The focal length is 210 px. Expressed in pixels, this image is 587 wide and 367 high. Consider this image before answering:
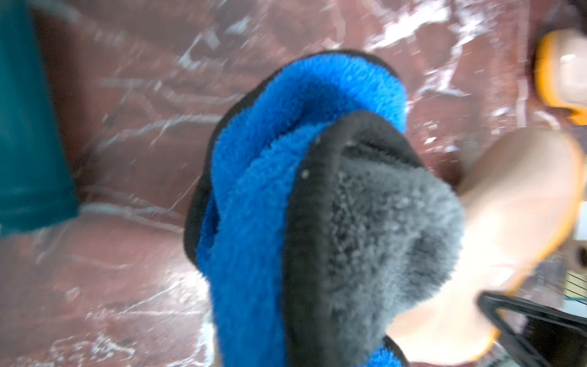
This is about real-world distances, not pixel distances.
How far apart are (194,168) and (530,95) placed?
1.567 feet

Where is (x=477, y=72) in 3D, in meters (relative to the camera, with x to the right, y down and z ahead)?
(0.231, -0.129, 0.255)

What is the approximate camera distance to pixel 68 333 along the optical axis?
123 mm

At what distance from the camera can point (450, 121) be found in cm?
24.3

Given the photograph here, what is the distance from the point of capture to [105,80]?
0.119 metres

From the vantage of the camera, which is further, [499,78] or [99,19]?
[499,78]

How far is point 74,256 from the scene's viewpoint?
4.75 inches

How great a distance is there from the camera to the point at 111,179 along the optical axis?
124mm

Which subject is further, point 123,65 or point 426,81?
point 426,81

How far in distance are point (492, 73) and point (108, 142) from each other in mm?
414

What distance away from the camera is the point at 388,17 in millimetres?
194

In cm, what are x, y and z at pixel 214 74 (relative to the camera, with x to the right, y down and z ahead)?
(-5.4, -7.0, 14.1)

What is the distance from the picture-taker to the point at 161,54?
12.9cm

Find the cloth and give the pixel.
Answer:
(285, 190)

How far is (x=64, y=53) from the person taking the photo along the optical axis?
111mm

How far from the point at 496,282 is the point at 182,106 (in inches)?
12.38

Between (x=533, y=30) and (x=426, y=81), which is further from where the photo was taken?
(x=533, y=30)

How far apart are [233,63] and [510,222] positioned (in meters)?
0.275
